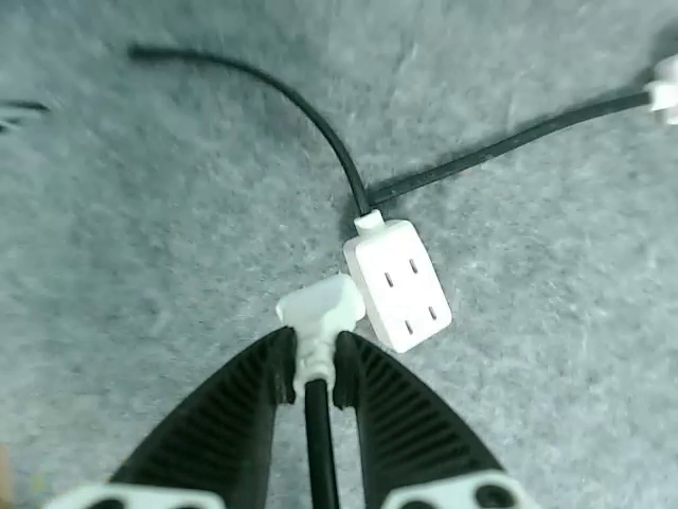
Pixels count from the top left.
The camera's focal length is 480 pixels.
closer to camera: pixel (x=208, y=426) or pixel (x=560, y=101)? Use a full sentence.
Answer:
Of pixel (x=208, y=426) and pixel (x=560, y=101), the lower depth value goes to pixel (x=208, y=426).
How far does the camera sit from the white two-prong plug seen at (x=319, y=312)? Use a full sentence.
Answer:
Relative to the camera, the white two-prong plug seen at (x=319, y=312) sits at a depth of 136 millimetres.
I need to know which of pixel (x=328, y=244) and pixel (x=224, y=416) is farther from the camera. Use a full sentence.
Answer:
Of pixel (x=328, y=244) and pixel (x=224, y=416), the more distant from the viewpoint is pixel (x=328, y=244).
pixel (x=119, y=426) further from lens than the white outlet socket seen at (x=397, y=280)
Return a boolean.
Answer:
true
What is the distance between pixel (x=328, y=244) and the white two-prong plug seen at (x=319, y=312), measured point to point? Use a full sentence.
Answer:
A string stretched from pixel (x=328, y=244) to the white two-prong plug seen at (x=319, y=312) would measure 74 millimetres.
